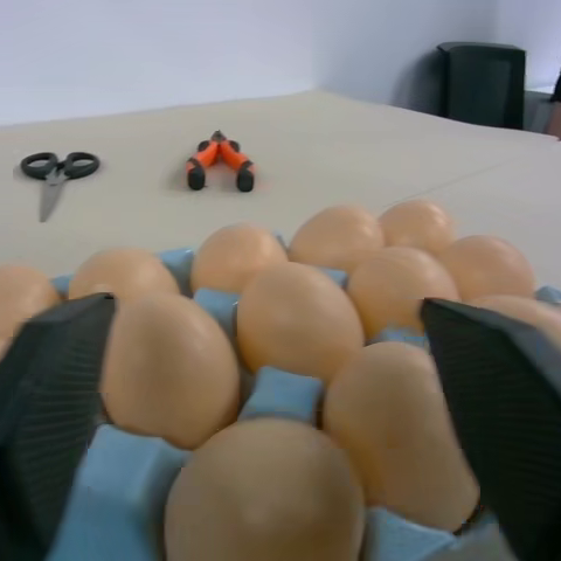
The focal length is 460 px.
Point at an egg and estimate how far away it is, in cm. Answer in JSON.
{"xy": [267, 491], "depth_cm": 9.5}
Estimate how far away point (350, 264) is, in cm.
19.5
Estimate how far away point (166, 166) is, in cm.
43.1
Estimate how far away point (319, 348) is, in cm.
14.2
